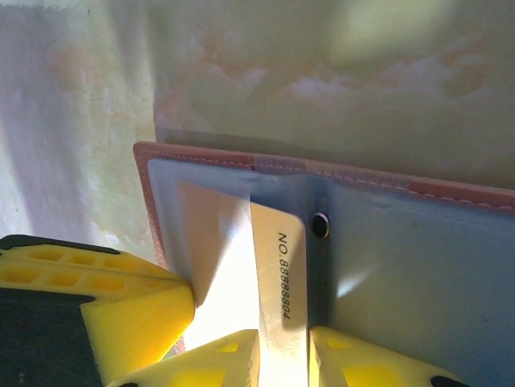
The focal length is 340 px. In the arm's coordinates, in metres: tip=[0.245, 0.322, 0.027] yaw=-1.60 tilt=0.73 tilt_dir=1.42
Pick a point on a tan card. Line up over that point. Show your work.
Tan card: pixel (280, 263)
Spot straight below the gripper: (291, 337)
Gap right in the image ≈ -0.003 m
Gap up in the image ≈ 0.023 m
Image right, in the arm's axes = (cos(yaw), sin(yaw)) = (cos(-1.60), sin(-1.60)) = (-0.029, -1.000)
Image up, in the arm's axes = (-sin(yaw), cos(yaw)) = (1.000, -0.029)
Move = gap right × image right + gap up × image up = -0.003 × (-0.029, -1.000) + 0.023 × (1.000, -0.029) = (0.023, 0.002) m
Goal = tip + move = (0.245, 0.322) + (0.023, 0.002) = (0.268, 0.324) m
Length of the move = √(0.023² + 0.002²) = 0.023 m
Lined up to begin with (within 0.02 m)? 0.023 ≥ 0.02, so no
